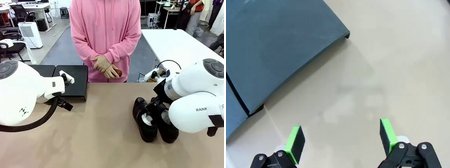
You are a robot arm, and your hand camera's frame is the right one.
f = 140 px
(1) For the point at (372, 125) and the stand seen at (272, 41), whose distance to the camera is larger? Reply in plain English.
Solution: The point at (372, 125) is more distant.
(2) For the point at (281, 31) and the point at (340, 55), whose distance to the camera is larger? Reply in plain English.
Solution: The point at (340, 55) is more distant.
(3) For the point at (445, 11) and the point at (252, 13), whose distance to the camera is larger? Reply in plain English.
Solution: The point at (445, 11) is more distant.
